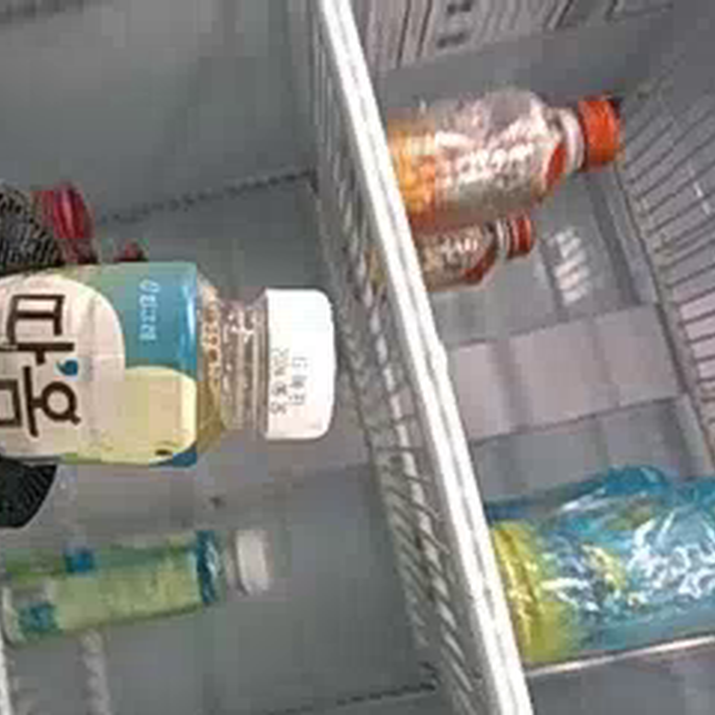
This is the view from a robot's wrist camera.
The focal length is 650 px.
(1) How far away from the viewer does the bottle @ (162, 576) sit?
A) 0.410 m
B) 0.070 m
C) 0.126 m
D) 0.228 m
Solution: A
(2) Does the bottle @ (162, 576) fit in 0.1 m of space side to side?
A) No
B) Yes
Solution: B
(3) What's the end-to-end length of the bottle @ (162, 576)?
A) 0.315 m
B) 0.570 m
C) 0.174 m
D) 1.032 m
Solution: C
